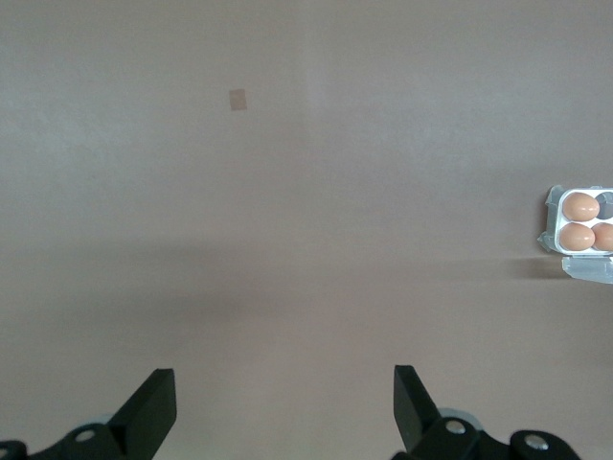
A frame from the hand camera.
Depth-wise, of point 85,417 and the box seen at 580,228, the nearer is the box seen at 580,228.
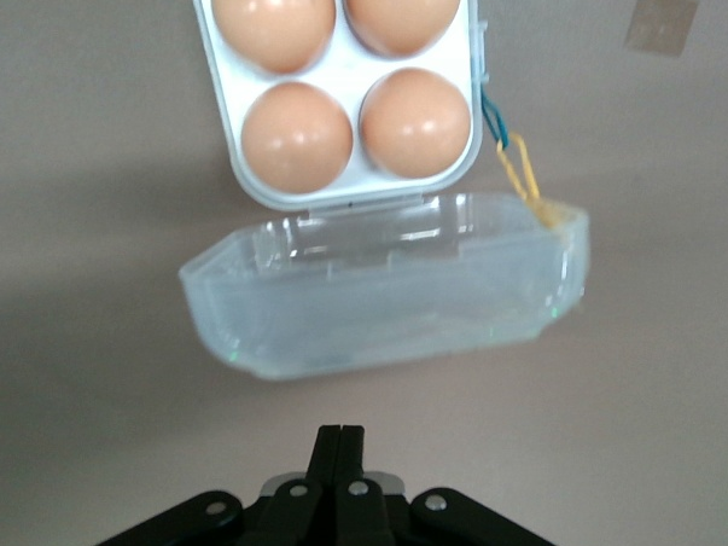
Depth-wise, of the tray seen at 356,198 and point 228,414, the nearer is the tray seen at 356,198.
